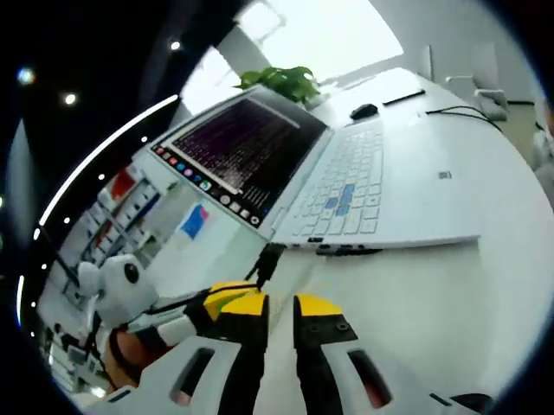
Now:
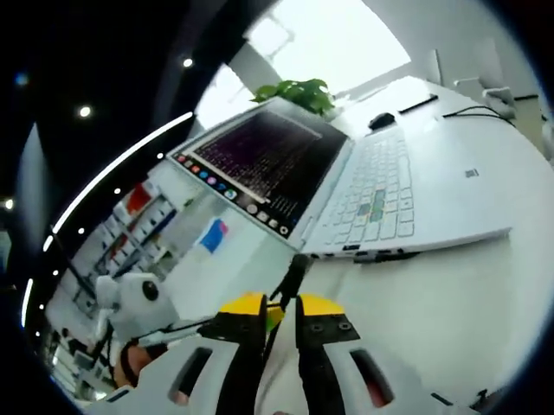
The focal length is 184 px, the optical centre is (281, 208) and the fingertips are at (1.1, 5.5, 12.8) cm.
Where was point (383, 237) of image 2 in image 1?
[346, 232]
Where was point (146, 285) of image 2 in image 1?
[128, 268]
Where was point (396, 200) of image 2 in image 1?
[364, 195]
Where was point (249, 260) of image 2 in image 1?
[224, 250]
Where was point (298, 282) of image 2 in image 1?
[271, 269]
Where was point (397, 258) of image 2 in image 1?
[359, 253]
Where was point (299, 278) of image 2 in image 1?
[272, 265]
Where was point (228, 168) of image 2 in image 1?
[204, 159]
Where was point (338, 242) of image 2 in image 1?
[305, 234]
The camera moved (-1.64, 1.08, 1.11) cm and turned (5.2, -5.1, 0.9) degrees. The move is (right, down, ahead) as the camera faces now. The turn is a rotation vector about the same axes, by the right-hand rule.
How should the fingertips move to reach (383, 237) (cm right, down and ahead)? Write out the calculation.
Match in image 1: (346, 232)
Lens distortion: too large to triangulate
Depth ≈ 15.6 cm
Right of the camera ≈ 9.7 cm
Down from the camera ≈ 2.7 cm
From the fingertips = (right, down, depth) - fingertips = (9.7, 2.7, 15.6) - (1.1, 5.5, 12.8) = (8.6, -2.8, 2.8) cm
Between the fingers? no
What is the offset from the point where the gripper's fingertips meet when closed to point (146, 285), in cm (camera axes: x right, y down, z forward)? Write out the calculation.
Match in image 1: (128, 268)
Lens distortion: too large to triangulate
Depth ≈ 13.9 cm
Right of the camera ≈ -13.9 cm
Down from the camera ≈ 7.9 cm
From the fingertips = (right, down, depth) - fingertips = (-13.9, 7.9, 13.9) - (1.1, 5.5, 12.8) = (-15.0, 2.4, 1.1) cm
Between the fingers? no
